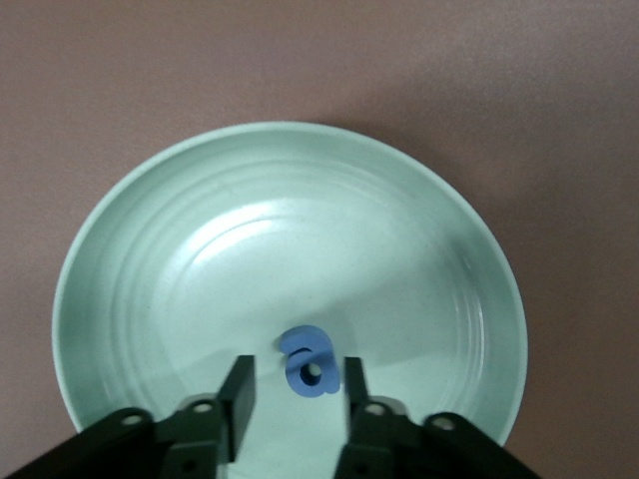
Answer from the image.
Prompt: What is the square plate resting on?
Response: The plate is round, not square; it's on a brown surface.

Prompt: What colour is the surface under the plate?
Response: Brown

Prompt: Estimate the real-world distance between the spot at [334, 84] and the blue a-like letter near [311, 362].
Response: About 12.4 cm.

Prompt: Which is the far one, the spot at [388, 445] or the blue a-like letter near [311, 362]?
Response: The blue a-like letter near [311, 362].

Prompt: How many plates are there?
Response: One

Prompt: closest to cam between the green plate near [301, 230] and the spot at [415, 464]?
Response: The spot at [415, 464].

